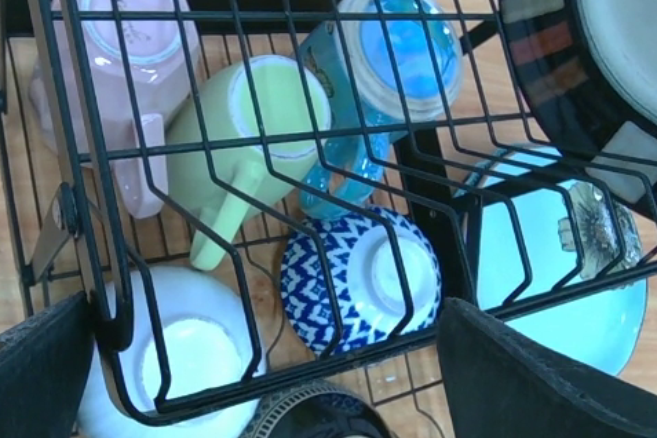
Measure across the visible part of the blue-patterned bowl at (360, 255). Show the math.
Physical size ≈ 10.3 cm
Edge pixels: (281, 293), (436, 265)
Size in the image = √((436 − 281)² + (293 − 265)²) = 158 px
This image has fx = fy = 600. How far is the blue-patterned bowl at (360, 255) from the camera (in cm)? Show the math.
Depth = focal length × physical size ÷ size in the image = 600 × 10.3 ÷ 158 = 39.1 cm
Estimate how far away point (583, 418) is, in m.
0.08
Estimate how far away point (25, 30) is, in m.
0.38
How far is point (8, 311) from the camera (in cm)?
35.4
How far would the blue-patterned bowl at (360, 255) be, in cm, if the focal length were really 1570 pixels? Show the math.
Depth = focal length × physical size ÷ size in the image = 1570 × 10.3 ÷ 158 = 102.3 cm
